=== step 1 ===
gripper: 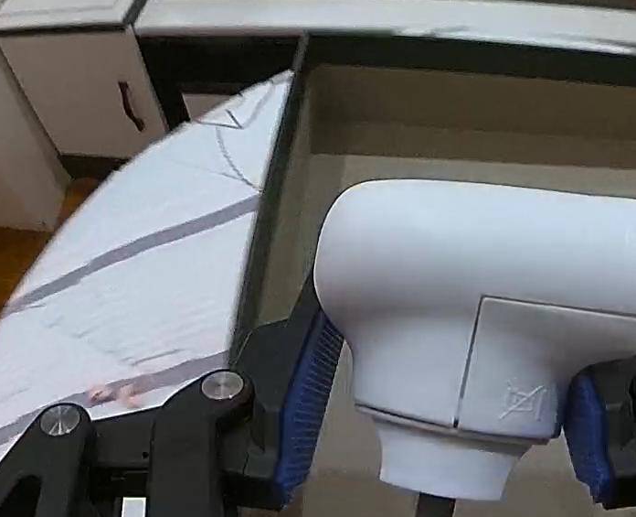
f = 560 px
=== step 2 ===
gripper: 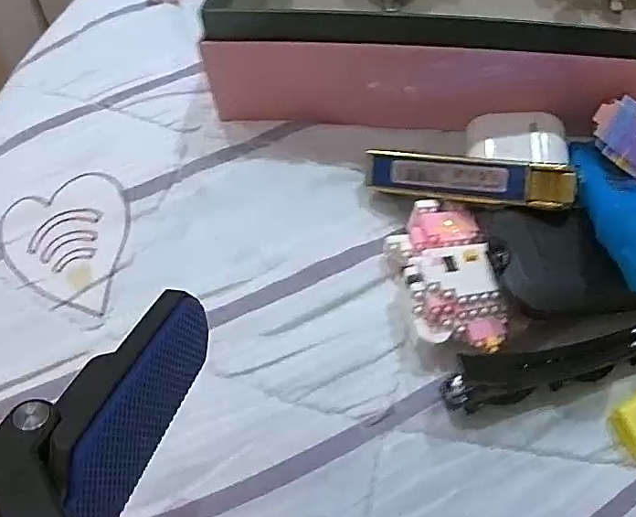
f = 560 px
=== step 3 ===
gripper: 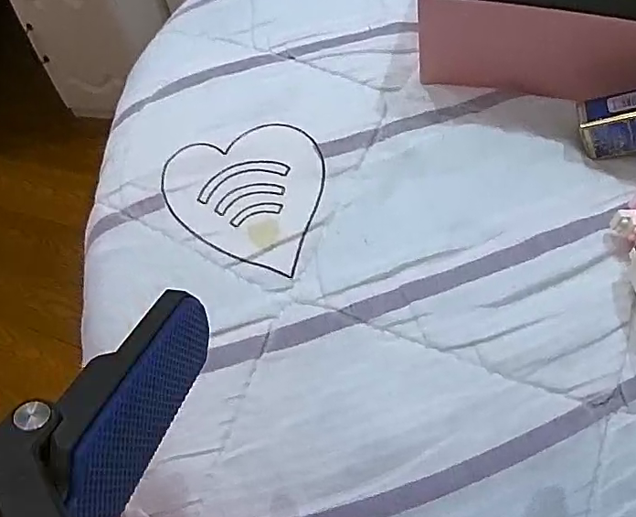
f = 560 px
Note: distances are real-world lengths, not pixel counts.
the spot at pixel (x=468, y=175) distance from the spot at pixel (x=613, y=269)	6.3 cm
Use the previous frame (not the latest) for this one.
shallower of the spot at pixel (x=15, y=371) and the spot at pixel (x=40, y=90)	the spot at pixel (x=15, y=371)
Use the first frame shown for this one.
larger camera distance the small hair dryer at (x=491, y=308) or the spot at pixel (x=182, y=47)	the spot at pixel (x=182, y=47)
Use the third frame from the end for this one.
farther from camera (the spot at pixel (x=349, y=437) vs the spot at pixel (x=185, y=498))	the spot at pixel (x=349, y=437)
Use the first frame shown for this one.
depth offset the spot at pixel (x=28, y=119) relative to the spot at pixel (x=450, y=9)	22.9 cm
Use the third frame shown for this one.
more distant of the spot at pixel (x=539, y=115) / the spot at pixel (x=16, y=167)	the spot at pixel (x=16, y=167)
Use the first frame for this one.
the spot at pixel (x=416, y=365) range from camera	8.3 cm
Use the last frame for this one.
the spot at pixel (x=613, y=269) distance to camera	17.0 cm
